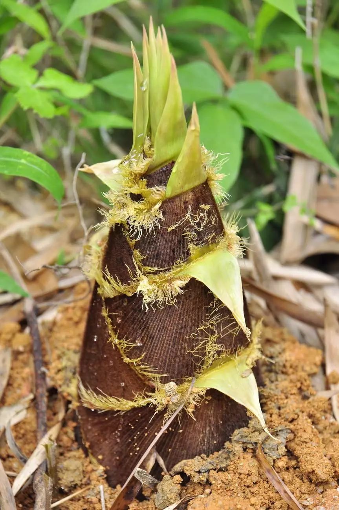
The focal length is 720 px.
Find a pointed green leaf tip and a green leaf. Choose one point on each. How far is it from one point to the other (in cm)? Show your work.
Pointed green leaf tip: pixel (158, 100), depth ≈ 39.5 cm
Green leaf: pixel (170, 122), depth ≈ 39.2 cm
Gap across the image ≈ 1.5 cm
Depth gap = 39.5 - 39.2 = 0.3 cm
Distance = √(gap across the image² + depth gap²) = √(1.5² + 0.3²) = 1.5 cm
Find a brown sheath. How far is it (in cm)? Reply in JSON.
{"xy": [155, 346], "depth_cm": 43.0}
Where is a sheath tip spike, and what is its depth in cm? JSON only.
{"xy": [188, 161], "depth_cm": 38.9}
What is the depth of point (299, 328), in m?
0.601
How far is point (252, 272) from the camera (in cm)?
61.8
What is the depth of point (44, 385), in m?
0.528
